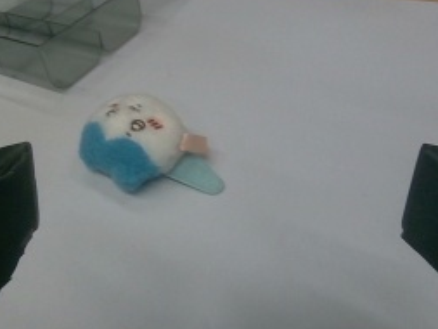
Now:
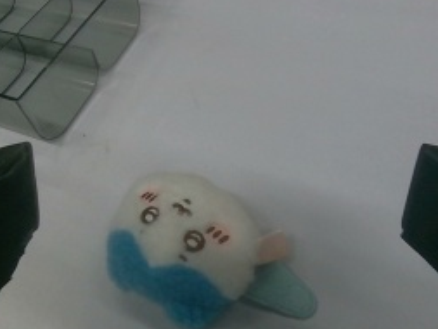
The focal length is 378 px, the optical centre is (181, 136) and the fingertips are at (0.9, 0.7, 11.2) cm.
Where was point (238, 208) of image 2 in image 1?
[172, 112]
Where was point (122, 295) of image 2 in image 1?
[87, 174]
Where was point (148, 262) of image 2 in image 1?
[104, 136]
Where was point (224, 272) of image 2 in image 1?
[154, 145]
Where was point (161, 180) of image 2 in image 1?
[125, 96]
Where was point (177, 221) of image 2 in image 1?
[129, 114]
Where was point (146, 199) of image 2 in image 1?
[112, 106]
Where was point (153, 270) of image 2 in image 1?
[107, 141]
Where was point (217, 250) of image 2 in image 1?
[152, 132]
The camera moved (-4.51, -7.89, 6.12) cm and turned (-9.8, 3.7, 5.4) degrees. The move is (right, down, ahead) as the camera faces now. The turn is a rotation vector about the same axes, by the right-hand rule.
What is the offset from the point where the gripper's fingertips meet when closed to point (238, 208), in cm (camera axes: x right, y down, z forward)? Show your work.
In image 1: (172, 112)
Lens distortion: small
Corrected for the turn = (172, 112) rotated by (9.8, -3.7, -5.4) degrees = (142, 48)
Parallax in y = 48 - 208 = -160 px
Pixels from centre = 48 - 136 = -88 px
Depth = (focal length * move down - pixels from centre * move ahead) / parallax = (378 * (-7.89) - (-88) * 6.12) / (-160) = (-2982.42 - (-538.56)) / (-160) = -2443.86 / (-160) = 15.3 cm
Right of the camera = (x - centre x) * depth / focal length = (238 - 181) * 15.3 / 378 = 2.3 cm
Down from the camera = (y - centre y) * depth / focal length = (208 - 136) * 15.3 / 378 = 2.9 cm
Offset = (right, down, depth) - fingertips = (2.3, 2.9, 15.3) - (0.9, 0.7, 11.2) = (1.4, 2.2, 4.1) cm
Between the fingers? no
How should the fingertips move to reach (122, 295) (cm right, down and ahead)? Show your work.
In image 1: (87, 174)
Lens distortion: small
Corrected for the turn = (87, 174) rotated by (9.8, -3.7, -5.4) degrees = (62, 119)
Parallax in y = 119 - 295 = -176 px
Pixels from centre = 119 - 136 = -17 px
Depth = (focal length * move down - pixels from centre * move ahead) / parallax = (378 * (-7.89) - (-17) * 6.12) / (-176) = (-2982.42 - (-104.04)) / (-176) = -2878.38 / (-176) = 16.4 cm
Right of the camera = (x - centre x) * depth / focal length = (122 - 181) * 16.4 / 378 = -2.6 cm
Down from the camera = (y - centre y) * depth / focal length = (295 - 136) * 16.4 / 378 = 6.9 cm
Offset = (right, down, depth) - fingertips = (-2.6, 6.9, 16.4) - (0.9, 0.7, 11.2) = (-3.5, 6.2, 5.2) cm
Between the fingers? no
